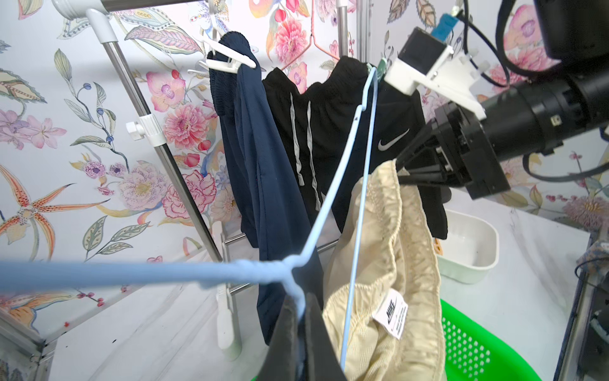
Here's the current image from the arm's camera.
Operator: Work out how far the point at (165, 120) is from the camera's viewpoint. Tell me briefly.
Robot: Maybe 0.546 m.
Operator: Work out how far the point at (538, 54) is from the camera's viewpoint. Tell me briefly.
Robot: Maybe 0.513 m.
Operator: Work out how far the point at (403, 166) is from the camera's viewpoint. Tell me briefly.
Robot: Maybe 0.245 m.
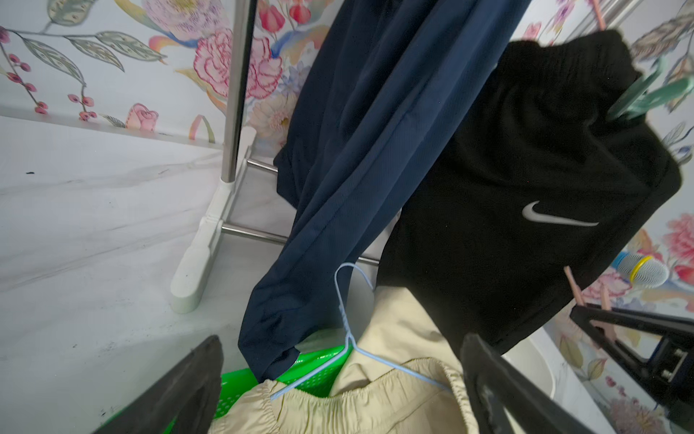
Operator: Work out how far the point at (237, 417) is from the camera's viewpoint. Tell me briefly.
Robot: Maybe 0.182 m.
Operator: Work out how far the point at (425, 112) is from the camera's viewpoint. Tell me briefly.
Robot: Maybe 0.160 m.
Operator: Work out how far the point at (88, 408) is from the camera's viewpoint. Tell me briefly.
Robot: Maybe 0.239 m.
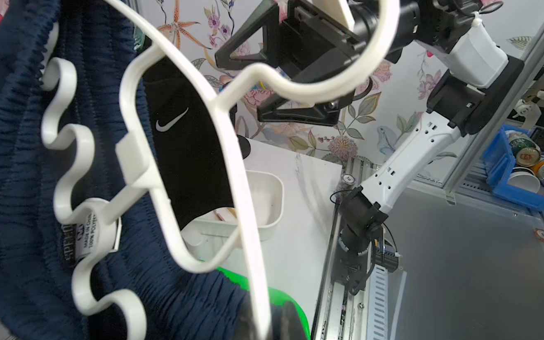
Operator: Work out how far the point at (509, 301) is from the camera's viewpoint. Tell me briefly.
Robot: Maybe 0.599 m.
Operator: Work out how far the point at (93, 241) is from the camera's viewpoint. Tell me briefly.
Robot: Maybe 0.145 m.
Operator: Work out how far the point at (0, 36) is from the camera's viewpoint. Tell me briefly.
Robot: Maybe 0.141 m.
